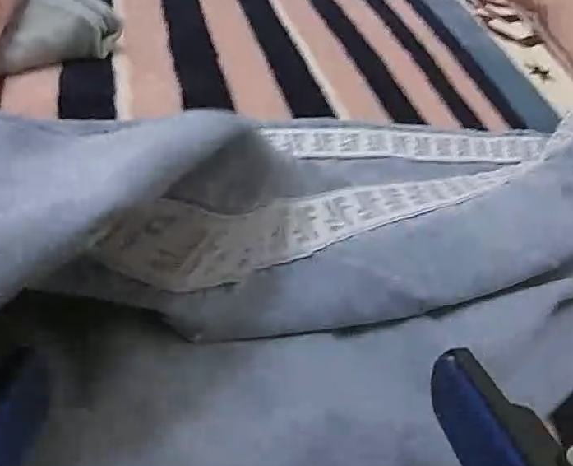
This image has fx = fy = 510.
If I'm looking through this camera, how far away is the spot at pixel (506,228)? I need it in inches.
9.1 inches.
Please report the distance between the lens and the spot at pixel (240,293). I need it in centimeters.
17.5 centimeters.
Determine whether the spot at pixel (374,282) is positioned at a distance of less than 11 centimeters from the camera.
No.
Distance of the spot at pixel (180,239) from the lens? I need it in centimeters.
16.4 centimeters.
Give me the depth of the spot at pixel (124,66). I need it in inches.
11.3 inches.
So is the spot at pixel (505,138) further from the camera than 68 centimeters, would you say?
No.
